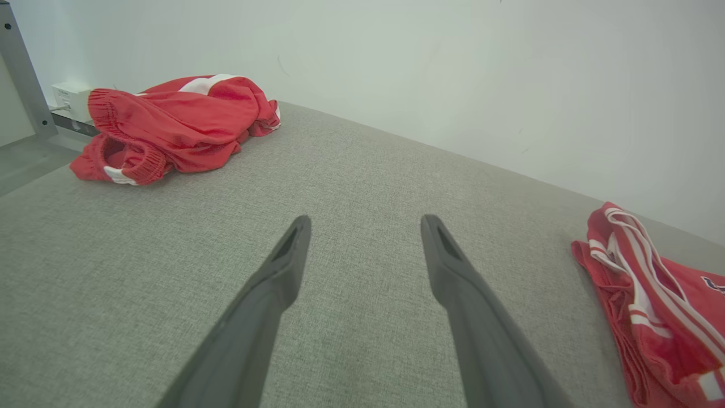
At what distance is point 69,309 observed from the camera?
156 millimetres

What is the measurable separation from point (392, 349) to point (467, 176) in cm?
27.4

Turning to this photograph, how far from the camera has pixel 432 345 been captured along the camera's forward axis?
0.182 m

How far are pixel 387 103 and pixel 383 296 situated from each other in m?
0.511

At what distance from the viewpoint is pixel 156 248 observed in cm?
19.4

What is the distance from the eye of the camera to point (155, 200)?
22.5 centimetres

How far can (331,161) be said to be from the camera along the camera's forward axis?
12.55 inches

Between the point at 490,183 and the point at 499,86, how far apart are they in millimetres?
298

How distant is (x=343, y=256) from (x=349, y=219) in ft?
0.142

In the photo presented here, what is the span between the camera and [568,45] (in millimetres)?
489

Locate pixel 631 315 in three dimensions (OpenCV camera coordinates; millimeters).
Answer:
(208, 76, 205)

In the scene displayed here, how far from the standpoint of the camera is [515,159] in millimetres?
621

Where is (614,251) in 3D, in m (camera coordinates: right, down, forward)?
(0.229, 0.031, 0.244)

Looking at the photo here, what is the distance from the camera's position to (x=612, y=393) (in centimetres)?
18.1

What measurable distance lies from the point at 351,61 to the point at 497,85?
0.992ft

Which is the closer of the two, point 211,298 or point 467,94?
point 211,298

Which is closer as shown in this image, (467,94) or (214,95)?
(214,95)

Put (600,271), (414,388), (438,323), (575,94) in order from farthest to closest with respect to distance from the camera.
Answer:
(575,94) > (600,271) > (438,323) > (414,388)

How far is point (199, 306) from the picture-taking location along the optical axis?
172 millimetres

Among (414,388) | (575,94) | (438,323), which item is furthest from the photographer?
(575,94)

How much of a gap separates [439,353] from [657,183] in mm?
748

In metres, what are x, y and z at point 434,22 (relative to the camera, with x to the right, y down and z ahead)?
(0.132, -0.370, 0.511)

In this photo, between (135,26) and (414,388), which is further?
(135,26)
